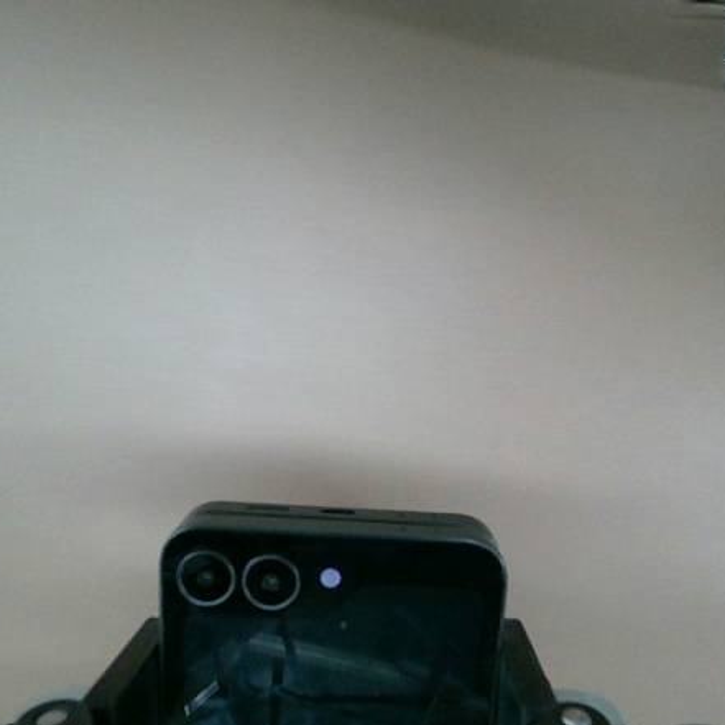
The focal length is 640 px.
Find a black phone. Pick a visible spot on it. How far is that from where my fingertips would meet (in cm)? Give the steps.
Where the fingertips would meet: at (333, 642), depth ≈ 16.4 cm
Black phone: at (329, 633), depth ≈ 13.0 cm
Ahead = object depth - fingertip depth = 13.0 - 16.4 = -3.4 cm
Right of the fingertips ≈ 0.1 cm
Down from the fingertips ≈ -1.5 cm
Total distance = sqrt(ahead^2 + right^2 + down^2) = sqrt((-3.4)^2 + 0.1^2 + (-1.5)^2) = 3.7 cm
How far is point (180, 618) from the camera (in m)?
0.13
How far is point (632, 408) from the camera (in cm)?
32.1
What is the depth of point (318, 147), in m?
0.30
